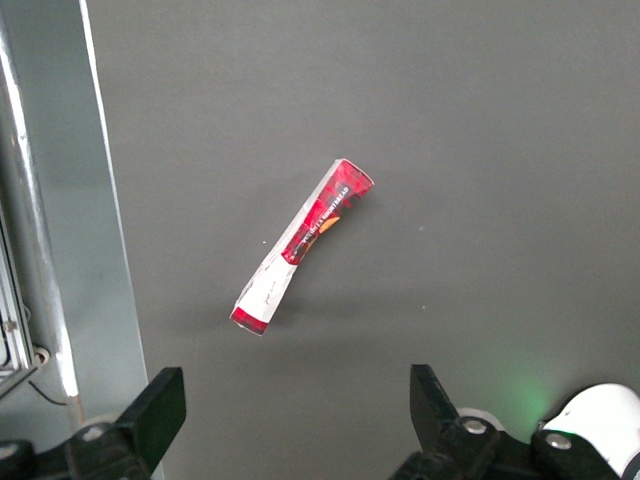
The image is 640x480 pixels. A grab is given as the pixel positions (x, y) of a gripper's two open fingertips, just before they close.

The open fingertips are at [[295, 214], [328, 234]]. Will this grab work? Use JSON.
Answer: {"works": true}

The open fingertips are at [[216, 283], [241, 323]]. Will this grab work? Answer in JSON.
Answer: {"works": false, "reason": "slips"}

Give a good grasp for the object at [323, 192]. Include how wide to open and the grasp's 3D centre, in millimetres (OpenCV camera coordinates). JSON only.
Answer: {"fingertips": [[278, 235], [310, 257]], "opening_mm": 43, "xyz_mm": [-31, 1, 426]}

